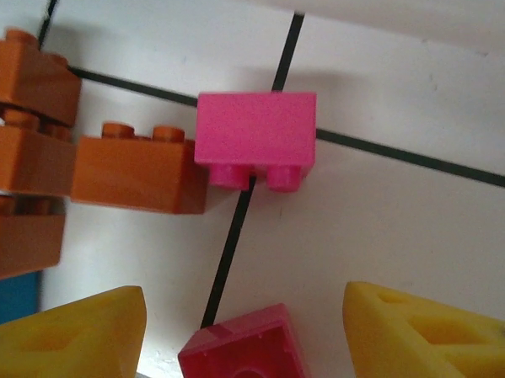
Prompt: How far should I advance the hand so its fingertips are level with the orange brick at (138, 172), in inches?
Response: 0.5 inches.

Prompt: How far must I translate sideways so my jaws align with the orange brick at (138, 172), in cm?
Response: 2.8 centimetres left.

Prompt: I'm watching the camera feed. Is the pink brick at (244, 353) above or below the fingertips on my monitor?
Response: Below.

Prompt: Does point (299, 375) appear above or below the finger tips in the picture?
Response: Below.

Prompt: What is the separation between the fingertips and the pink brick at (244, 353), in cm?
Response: 1.4 centimetres.

